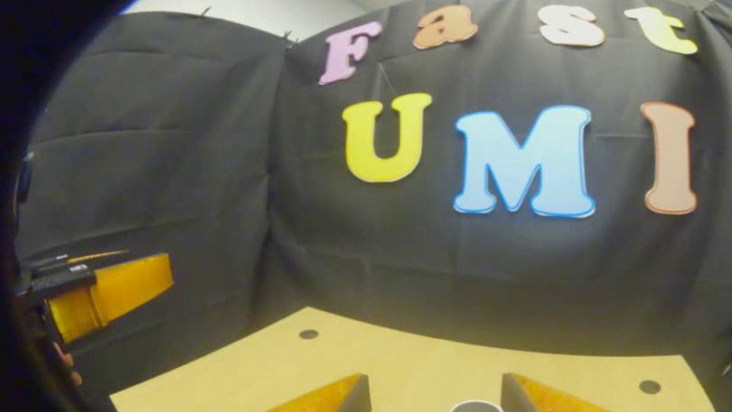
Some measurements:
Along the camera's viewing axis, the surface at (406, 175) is 851mm out.
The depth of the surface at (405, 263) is 821mm.
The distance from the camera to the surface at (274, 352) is 577mm.
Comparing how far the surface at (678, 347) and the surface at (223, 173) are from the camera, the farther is the surface at (223, 173).
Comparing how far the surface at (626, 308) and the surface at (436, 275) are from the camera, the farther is the surface at (436, 275).
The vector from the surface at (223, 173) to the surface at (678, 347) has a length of 1759mm.
